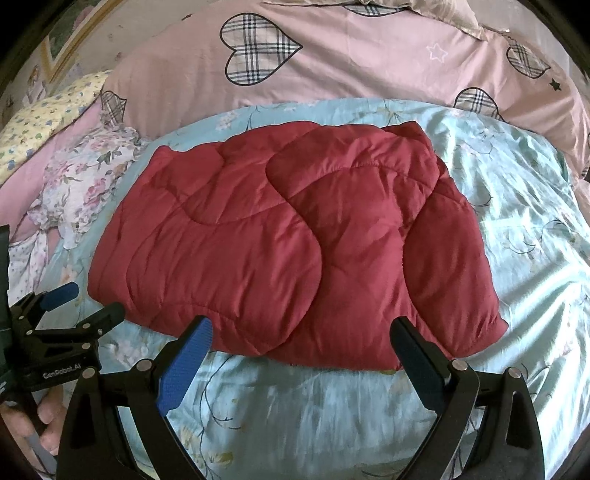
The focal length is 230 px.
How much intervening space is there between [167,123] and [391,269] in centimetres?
72.4

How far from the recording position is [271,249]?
16.9cm

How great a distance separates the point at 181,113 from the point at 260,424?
0.723 meters

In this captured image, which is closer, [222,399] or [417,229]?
[417,229]

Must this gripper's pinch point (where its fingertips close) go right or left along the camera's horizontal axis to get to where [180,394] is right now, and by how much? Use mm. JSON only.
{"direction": "left", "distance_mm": 48}

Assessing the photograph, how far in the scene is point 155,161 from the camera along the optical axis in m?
0.314

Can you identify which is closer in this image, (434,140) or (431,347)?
(431,347)

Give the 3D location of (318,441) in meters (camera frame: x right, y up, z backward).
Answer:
(0.017, -0.159, -0.143)

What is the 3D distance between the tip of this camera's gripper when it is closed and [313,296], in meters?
0.024

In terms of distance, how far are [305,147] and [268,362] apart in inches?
9.10

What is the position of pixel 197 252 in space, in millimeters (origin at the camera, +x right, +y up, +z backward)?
(-86, 0, -179)

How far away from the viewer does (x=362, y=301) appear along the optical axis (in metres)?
0.141

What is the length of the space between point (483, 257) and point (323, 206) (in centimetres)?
13.8

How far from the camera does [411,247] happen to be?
0.161m

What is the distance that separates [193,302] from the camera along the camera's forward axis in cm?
16.5

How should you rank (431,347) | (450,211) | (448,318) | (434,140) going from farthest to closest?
1. (434,140)
2. (450,211)
3. (448,318)
4. (431,347)

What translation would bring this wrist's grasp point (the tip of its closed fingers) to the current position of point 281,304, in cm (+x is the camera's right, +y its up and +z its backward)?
(-1.3, 0.1, -2.3)

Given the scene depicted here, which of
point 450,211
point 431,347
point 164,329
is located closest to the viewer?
point 431,347

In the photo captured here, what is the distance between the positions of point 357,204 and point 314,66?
448 millimetres

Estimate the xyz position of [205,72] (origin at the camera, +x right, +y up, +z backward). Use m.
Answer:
(-0.237, 0.455, -0.403)

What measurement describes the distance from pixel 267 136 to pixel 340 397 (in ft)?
1.018

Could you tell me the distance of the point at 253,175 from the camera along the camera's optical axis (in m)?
0.222

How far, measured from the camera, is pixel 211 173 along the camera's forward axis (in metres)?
0.251

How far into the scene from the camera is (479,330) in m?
0.112

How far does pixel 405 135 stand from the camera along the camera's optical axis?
251mm

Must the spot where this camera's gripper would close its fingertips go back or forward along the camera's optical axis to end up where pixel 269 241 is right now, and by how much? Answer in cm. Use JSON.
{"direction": "forward", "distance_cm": 4.3}

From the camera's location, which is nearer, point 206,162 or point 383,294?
point 383,294
